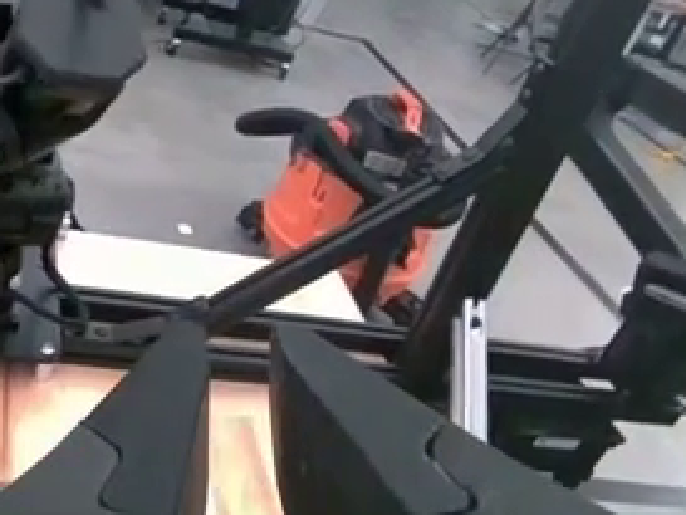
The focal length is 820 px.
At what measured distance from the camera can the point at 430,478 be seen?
69 millimetres

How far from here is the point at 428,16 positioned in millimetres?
5533

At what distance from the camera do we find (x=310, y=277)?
60.4 centimetres

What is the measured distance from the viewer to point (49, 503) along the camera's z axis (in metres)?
0.059

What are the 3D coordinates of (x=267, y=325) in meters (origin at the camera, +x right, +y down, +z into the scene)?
(-0.064, 0.056, 0.679)

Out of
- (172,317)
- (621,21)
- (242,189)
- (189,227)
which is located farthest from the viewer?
(242,189)

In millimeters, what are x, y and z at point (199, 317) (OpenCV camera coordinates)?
(-107, 45, 597)

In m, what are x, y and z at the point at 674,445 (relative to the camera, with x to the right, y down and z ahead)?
(0.859, 0.500, 2.421)

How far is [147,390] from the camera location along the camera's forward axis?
0.266ft

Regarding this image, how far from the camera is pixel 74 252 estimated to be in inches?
27.28

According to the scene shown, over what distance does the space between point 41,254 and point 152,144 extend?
7.675 ft

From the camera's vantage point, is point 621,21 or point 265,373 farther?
point 265,373

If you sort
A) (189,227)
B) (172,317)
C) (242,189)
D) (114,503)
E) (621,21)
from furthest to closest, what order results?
1. (242,189)
2. (189,227)
3. (172,317)
4. (621,21)
5. (114,503)

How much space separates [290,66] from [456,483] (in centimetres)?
422.6

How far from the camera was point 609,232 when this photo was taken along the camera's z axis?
147.59 inches

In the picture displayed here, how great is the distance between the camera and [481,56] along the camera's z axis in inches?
207.43

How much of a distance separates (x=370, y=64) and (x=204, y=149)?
1.941 meters

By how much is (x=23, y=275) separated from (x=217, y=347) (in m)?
0.160

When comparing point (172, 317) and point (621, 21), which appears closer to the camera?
point (621, 21)

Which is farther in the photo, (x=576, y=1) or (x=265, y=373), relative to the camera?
(x=265, y=373)

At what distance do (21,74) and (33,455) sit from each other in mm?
256

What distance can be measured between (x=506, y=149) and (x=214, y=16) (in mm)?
3636

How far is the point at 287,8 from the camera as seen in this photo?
13.116 ft
